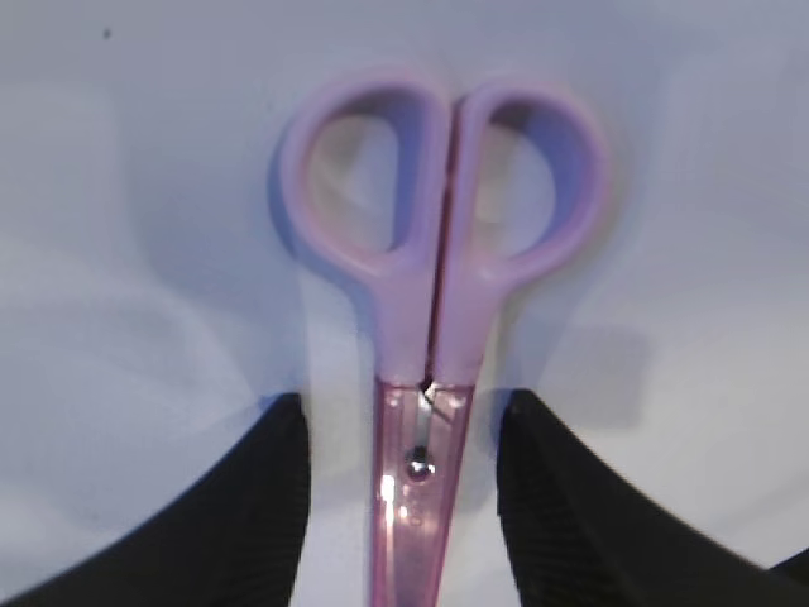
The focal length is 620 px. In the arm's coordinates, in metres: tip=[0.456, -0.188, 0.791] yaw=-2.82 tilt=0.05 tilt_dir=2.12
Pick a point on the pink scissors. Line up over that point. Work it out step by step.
Pink scissors: at (430, 329)
Spot straight below the gripper: (400, 409)
Gap right in the image ≈ 0.005 m
Gap up in the image ≈ 0.019 m
Image right, in the arm's axes = (cos(yaw), sin(yaw)) = (cos(-2.82), sin(-2.82)) = (-0.949, -0.316)
Image up, in the arm's axes = (-sin(yaw), cos(yaw)) = (0.316, -0.949)
Move = gap right × image right + gap up × image up = 0.005 × (-0.949, -0.316) + 0.019 × (0.316, -0.949) = (0.001, -0.020) m
Target = tip + move = (0.456, -0.188) + (0.001, -0.020) = (0.457, -0.208) m
Length of the move = √(0.001² + (-0.020)²) = 0.02002 m
Lined up before moving (within 0.02 m)? 0.02002 ≥ 0.02, so no
